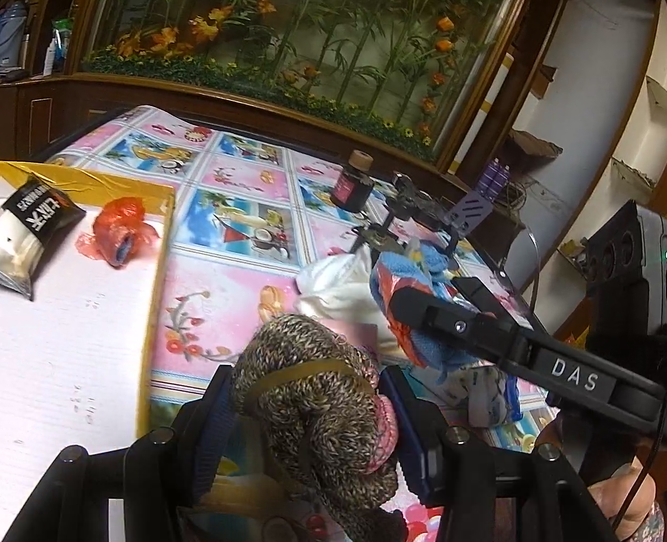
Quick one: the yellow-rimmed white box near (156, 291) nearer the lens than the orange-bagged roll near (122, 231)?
yes

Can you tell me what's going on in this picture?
A black gripper holds a speckled knitted bundle over a cluttered table with a colorful patterned cloth, while another black device marked "DAS" is at the right.

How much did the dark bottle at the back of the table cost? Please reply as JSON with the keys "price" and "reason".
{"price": null, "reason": "The photo doesn't show what the bottle cost, so I can't tell."}

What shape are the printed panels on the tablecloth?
Rectangular, in a grid

